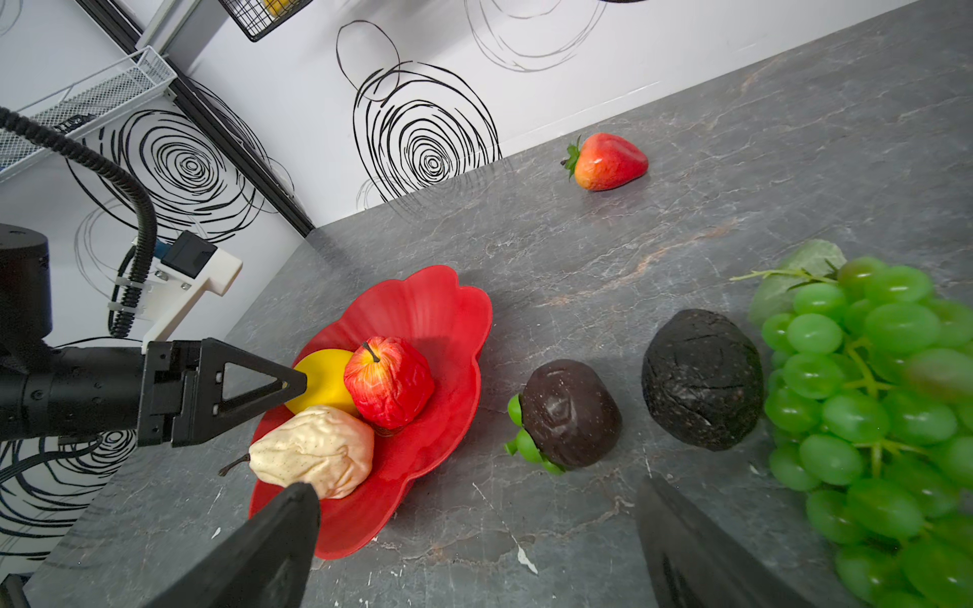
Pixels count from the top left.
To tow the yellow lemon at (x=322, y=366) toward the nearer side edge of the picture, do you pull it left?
Yes.
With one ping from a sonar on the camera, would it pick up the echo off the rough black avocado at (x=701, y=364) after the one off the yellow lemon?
No.
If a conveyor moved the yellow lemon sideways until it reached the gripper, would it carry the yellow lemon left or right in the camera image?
Right.
